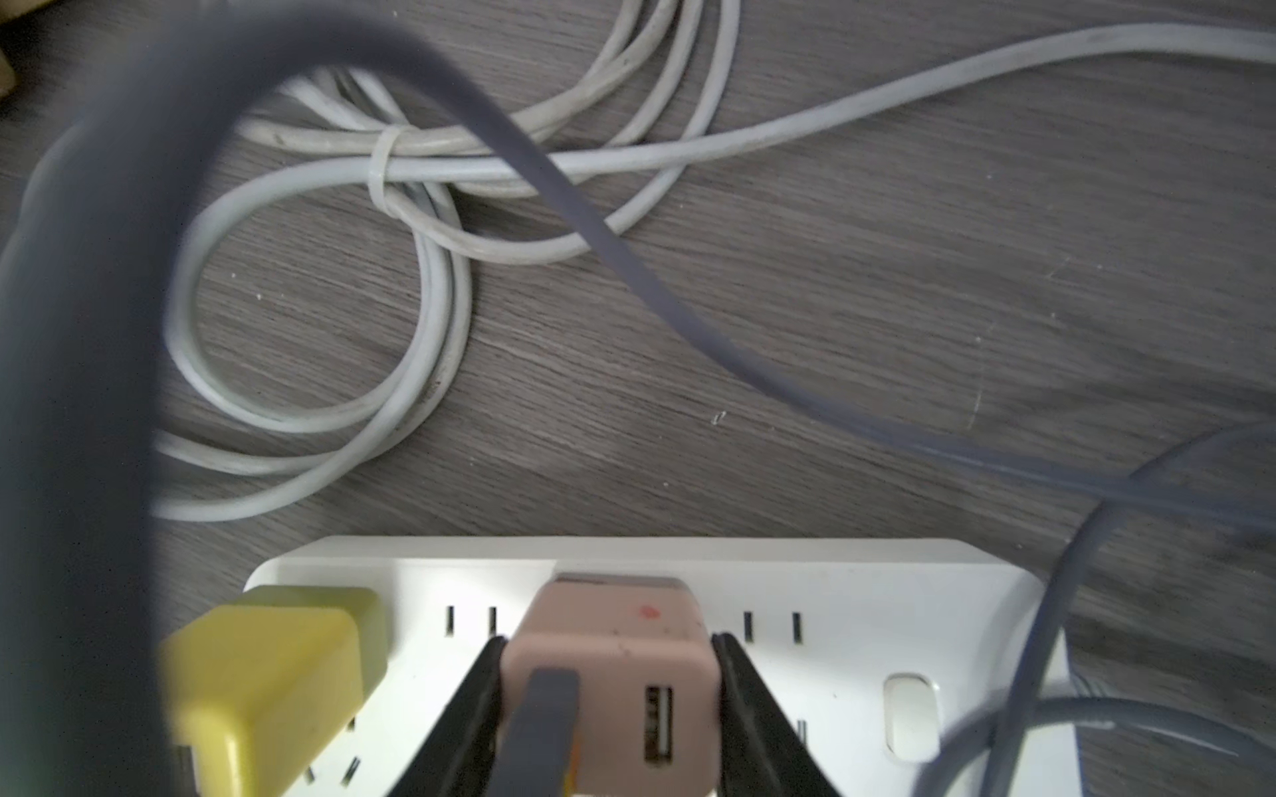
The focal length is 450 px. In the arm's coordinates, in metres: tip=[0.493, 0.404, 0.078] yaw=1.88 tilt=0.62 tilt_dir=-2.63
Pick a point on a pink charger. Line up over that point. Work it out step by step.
Pink charger: pixel (606, 642)
Where the gripper would land: (617, 657)
Offset right in the image ≈ 0.000 m
Offset up in the image ≈ 0.009 m
Image right, in the arm's axes = (cos(yaw), sin(yaw)) = (cos(1.88), sin(1.88)) = (-0.304, 0.953)
Image up, in the arm's axes = (-sin(yaw), cos(yaw)) = (-0.953, -0.304)
Move = offset right × image right + offset up × image up = 0.000 × (-0.304, 0.953) + 0.009 × (-0.953, -0.304) = (-0.009, -0.003) m
Target = tip + move = (0.493, 0.404) + (-0.009, -0.003) = (0.484, 0.401) m
Distance to move = √((-0.009)² + (-0.003)²) = 0.009 m
Lined up already (within 0.02 m)? 0.009 < 0.02, so yes
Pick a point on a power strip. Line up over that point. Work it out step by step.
Power strip: pixel (862, 592)
Where the gripper would land: (617, 657)
Offset right in the image ≈ 0.059 m
Offset up in the image ≈ 0.008 m
Image right, in the arm's axes = (cos(yaw), sin(yaw)) = (cos(1.88), sin(1.88)) = (-0.304, 0.953)
Image up, in the arm's axes = (-sin(yaw), cos(yaw)) = (-0.953, -0.304)
Move = offset right × image right + offset up × image up = 0.059 × (-0.304, 0.953) + 0.008 × (-0.953, -0.304) = (-0.026, 0.054) m
Target = tip + move = (0.493, 0.404) + (-0.026, 0.054) = (0.467, 0.458) m
Distance to move = √((-0.026)² + 0.054²) = 0.060 m
Lined up already (within 0.02 m)? 0.060 ≥ 0.02, so no
